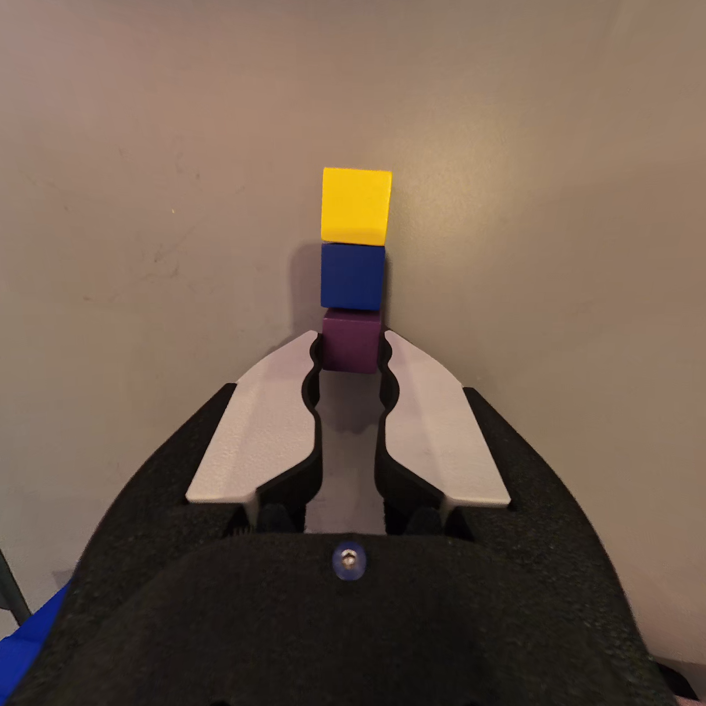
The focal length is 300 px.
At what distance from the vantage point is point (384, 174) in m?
0.106

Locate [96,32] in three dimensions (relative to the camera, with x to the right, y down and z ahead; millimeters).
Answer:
(-105, -131, 121)

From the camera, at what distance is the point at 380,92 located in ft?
0.386

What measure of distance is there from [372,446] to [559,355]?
0.361 feet

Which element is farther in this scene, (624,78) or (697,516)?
(697,516)

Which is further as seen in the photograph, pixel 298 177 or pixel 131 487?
pixel 298 177

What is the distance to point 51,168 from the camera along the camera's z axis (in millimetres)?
142

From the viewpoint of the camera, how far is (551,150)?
11.8cm

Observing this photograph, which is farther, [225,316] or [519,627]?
[225,316]

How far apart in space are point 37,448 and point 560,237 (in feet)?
1.127

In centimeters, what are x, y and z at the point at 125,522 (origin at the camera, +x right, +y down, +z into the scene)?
(-4.4, 3.3, 5.8)

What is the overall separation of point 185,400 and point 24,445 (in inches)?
5.48

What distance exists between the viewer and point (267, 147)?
0.129 meters

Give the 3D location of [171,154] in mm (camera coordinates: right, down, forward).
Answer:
(-82, -90, 134)

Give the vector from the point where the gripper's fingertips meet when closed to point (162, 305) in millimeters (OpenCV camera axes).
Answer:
(-102, -18, 16)

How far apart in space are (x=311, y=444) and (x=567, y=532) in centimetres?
5.6

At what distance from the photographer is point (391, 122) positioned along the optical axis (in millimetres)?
121

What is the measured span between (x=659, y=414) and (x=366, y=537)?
0.180m

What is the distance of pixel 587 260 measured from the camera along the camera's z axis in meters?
0.130

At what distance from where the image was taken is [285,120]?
0.408 ft

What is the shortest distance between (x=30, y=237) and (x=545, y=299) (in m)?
0.261

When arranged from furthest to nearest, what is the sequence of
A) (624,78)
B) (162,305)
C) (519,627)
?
(162,305), (624,78), (519,627)

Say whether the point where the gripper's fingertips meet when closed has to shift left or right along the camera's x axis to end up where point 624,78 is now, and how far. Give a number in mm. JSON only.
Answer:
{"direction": "right", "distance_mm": 100}

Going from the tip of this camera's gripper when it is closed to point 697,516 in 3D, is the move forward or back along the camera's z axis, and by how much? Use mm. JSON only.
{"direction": "forward", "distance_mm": 23}

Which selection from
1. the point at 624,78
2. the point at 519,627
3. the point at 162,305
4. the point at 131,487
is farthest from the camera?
the point at 162,305

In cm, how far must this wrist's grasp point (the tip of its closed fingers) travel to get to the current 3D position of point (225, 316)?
7.0

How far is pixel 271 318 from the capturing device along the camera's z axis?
15.6 cm
